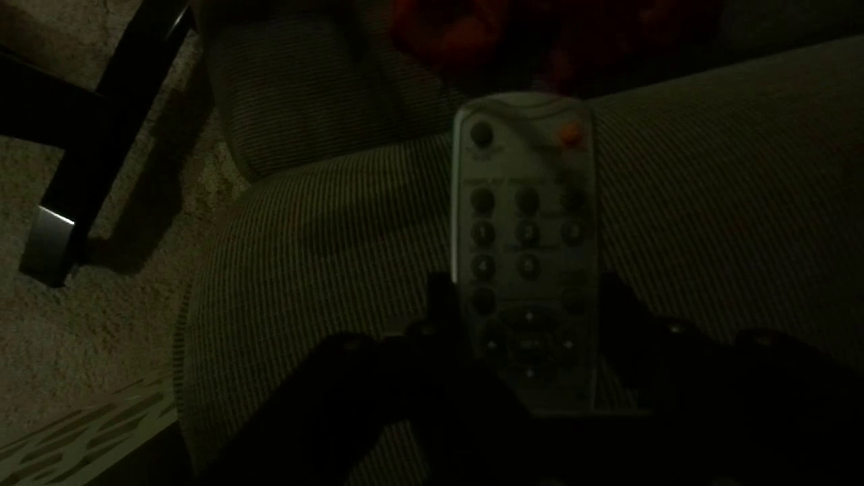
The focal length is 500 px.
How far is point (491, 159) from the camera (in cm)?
16.0
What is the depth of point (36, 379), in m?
1.041
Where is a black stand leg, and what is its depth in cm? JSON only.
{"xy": [114, 135], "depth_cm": 90.3}
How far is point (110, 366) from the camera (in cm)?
103.4
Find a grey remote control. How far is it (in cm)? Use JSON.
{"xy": [526, 216], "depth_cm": 15.8}
